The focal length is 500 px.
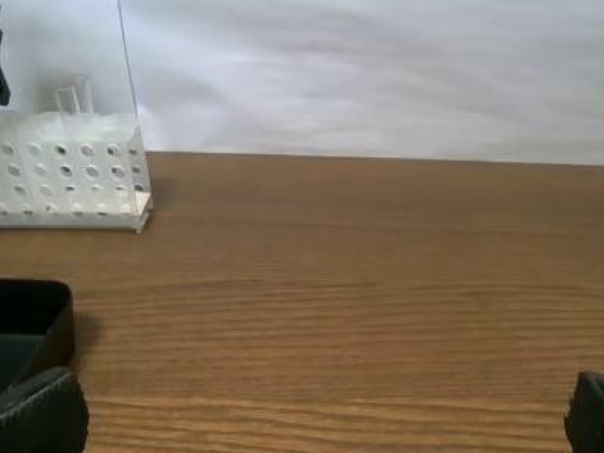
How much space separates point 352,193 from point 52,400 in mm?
469

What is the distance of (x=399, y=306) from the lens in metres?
0.380

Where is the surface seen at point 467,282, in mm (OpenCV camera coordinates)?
(137, 46, 406)

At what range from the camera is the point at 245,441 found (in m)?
0.276

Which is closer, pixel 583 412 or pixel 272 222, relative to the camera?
pixel 583 412

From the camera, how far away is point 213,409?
0.295 m

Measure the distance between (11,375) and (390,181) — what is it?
0.405 meters

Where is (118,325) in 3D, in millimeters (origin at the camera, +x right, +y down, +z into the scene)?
(-130, 70, 359)

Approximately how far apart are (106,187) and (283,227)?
0.162 metres

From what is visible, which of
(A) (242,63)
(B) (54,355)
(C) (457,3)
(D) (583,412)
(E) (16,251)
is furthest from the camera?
(A) (242,63)

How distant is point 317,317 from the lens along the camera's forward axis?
0.367 metres

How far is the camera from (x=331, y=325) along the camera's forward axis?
36.0 centimetres

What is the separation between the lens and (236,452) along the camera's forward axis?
271 millimetres

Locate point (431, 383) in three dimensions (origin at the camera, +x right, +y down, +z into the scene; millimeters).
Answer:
(83, 101, 313)

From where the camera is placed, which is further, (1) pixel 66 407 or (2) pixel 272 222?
(2) pixel 272 222

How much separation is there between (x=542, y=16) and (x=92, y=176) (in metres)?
0.492

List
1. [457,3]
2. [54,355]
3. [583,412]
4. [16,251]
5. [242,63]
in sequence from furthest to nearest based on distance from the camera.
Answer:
1. [242,63]
2. [457,3]
3. [16,251]
4. [54,355]
5. [583,412]

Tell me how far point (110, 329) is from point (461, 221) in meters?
0.334

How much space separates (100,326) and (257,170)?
28.5cm

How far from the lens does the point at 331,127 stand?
61.6 centimetres

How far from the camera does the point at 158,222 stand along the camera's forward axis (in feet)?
1.586

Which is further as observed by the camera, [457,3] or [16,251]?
[457,3]

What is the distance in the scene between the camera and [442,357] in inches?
13.13
